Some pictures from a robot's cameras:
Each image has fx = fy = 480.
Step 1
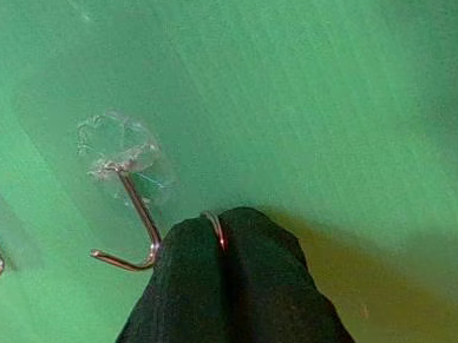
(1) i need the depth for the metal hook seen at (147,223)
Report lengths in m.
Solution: approx. 0.116 m
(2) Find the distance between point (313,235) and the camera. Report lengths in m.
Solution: approx. 0.099 m
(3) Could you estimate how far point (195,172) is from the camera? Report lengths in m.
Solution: approx. 0.103 m
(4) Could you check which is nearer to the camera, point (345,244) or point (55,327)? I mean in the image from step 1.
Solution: point (345,244)
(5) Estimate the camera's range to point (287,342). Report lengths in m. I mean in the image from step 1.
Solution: approx. 0.063 m
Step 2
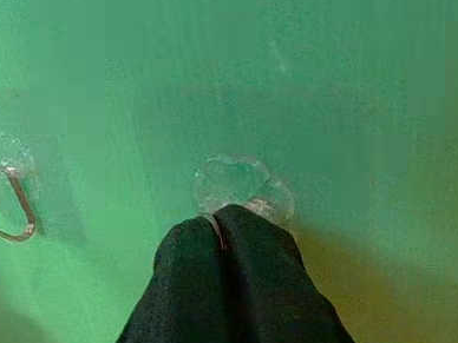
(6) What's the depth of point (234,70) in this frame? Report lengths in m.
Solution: approx. 0.093 m
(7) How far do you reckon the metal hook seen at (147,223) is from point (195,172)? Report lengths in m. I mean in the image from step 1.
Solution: approx. 0.022 m
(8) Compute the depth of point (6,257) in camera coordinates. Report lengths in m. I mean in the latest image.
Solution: approx. 0.197 m
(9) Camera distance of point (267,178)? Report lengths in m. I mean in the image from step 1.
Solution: approx. 0.096 m
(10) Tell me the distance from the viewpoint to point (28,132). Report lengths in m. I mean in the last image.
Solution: approx. 0.142 m
